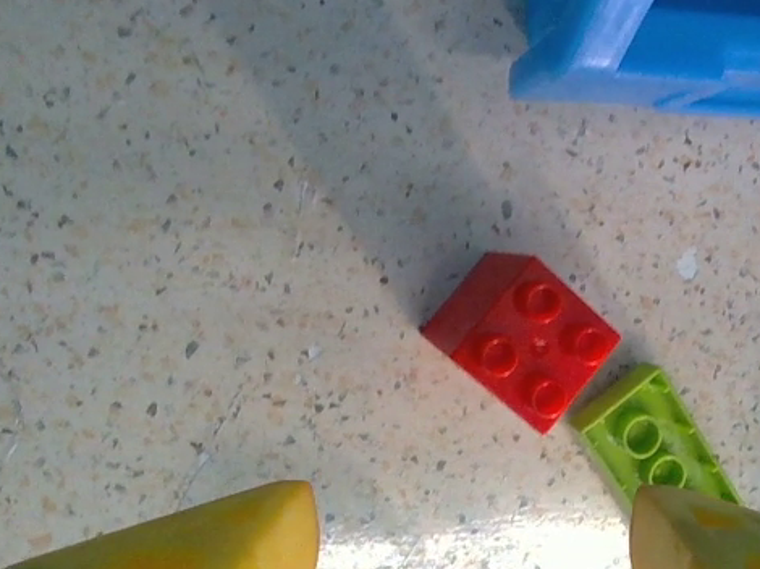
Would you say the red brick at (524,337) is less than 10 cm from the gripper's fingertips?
Yes.
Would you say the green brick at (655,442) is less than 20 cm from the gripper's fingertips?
Yes.
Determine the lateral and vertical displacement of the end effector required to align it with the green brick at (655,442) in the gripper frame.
5.5 cm right, 5.5 cm down.
